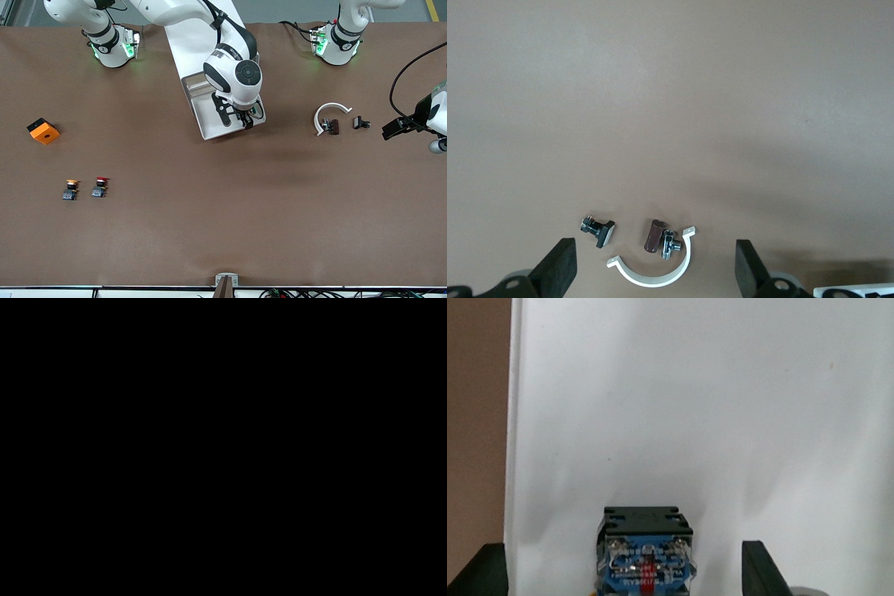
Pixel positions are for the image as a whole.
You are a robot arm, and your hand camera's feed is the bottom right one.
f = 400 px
[request] What's the distance from the claw tips to the button at x=644, y=567?
[reply] 0.021 m
